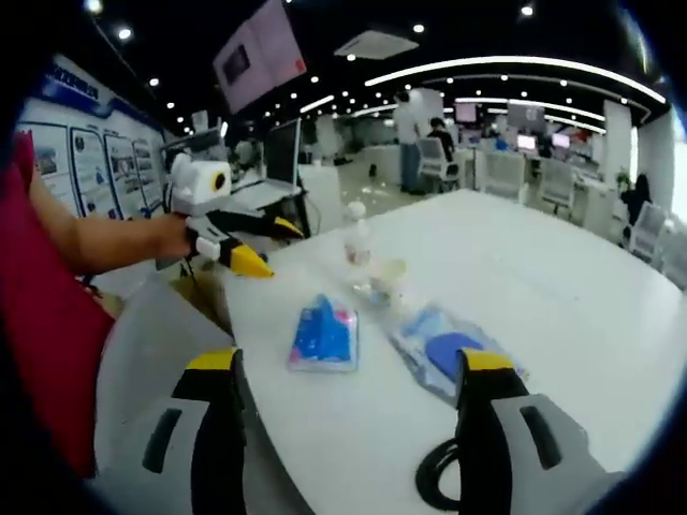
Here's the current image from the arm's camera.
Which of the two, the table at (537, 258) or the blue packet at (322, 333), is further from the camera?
table
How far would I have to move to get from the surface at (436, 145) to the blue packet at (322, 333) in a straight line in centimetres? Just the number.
292.8
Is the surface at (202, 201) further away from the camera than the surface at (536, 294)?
no
